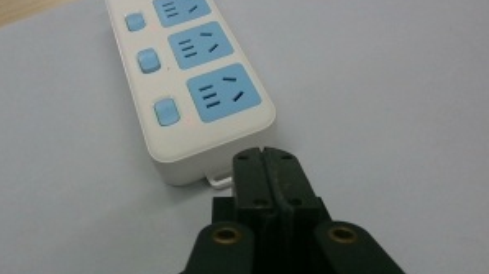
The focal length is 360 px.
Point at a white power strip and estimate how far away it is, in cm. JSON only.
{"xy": [205, 107], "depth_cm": 19.2}
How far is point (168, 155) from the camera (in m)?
0.179
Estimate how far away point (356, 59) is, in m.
0.240
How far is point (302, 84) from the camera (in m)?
0.233
